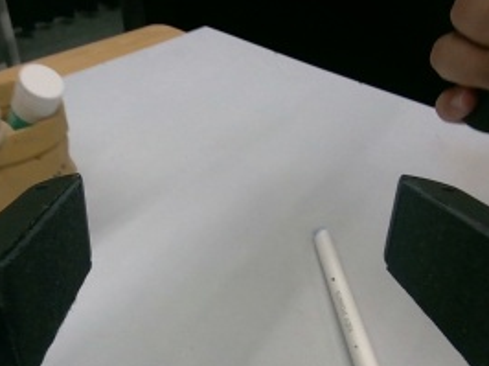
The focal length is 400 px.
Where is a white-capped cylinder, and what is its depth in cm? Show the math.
Position in the image: (35, 91)
Opposite edges: (31, 123), (44, 67)
Span in the image = √((44 - 31)² + (123 - 67)²) = 57 px
Real span ≈ 3.3 cm
Distance from the camera = focal length × real span / span in the image = 400 × 3.3 / 57 = 23.2 cm
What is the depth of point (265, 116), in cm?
41.6
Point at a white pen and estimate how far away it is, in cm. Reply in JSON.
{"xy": [355, 326], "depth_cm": 23.2}
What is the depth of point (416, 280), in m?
0.096
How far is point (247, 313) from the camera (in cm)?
24.3
